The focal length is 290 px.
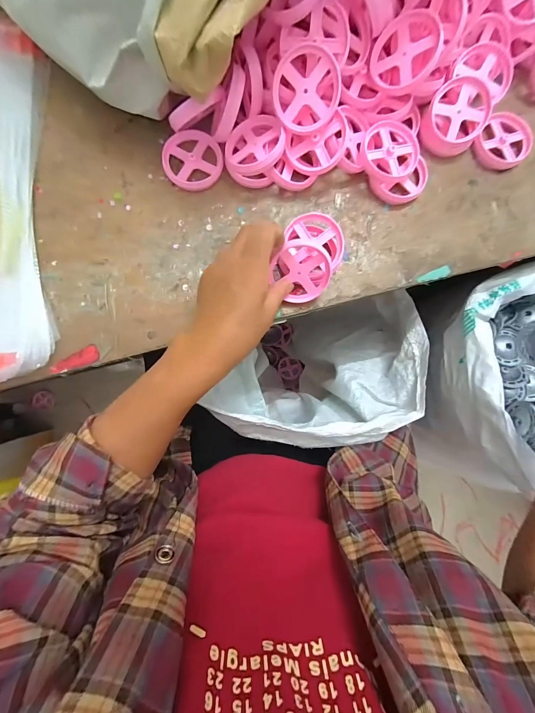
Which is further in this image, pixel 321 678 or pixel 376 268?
pixel 376 268

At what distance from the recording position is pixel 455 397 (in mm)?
389

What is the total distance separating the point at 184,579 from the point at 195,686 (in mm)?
58

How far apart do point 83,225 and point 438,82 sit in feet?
1.375

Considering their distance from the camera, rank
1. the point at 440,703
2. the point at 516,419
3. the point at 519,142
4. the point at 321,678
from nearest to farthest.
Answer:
the point at 440,703 < the point at 321,678 < the point at 519,142 < the point at 516,419

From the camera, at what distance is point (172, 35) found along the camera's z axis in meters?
0.207

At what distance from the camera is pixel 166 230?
0.311m

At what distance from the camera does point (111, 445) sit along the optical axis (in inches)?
8.78

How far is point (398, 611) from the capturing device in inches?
6.99

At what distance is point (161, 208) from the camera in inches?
12.37

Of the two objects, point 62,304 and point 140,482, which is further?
point 62,304

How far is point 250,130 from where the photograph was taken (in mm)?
306

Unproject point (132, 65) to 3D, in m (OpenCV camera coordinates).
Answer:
(-0.117, -0.254, 0.249)

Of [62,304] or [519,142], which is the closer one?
[62,304]

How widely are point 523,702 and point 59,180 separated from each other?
0.542 m

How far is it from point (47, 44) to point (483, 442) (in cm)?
62.5

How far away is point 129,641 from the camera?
160 millimetres

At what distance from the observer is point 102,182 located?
1.024 feet

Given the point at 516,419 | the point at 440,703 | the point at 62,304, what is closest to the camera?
the point at 440,703

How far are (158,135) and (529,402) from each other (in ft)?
1.962

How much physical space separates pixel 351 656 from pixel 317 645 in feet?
0.077

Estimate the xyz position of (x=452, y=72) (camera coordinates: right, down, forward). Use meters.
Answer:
(0.206, -0.316, 0.317)

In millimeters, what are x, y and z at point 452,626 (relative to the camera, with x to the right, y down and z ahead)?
(116, 169, 179)
